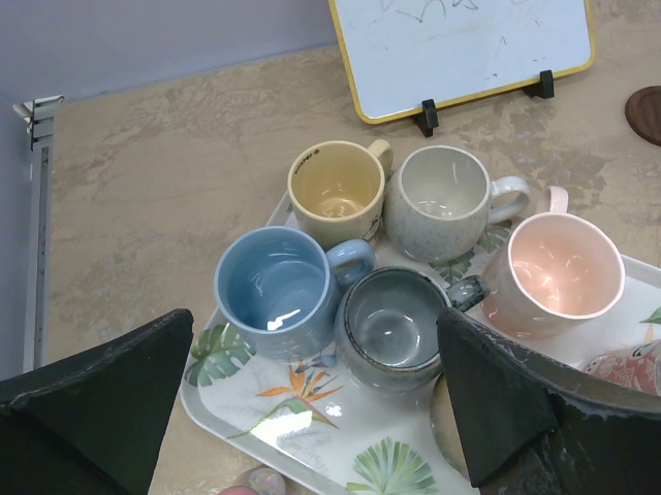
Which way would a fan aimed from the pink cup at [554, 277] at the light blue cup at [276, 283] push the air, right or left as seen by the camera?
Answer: left
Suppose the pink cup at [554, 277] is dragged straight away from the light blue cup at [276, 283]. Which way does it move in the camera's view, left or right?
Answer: right
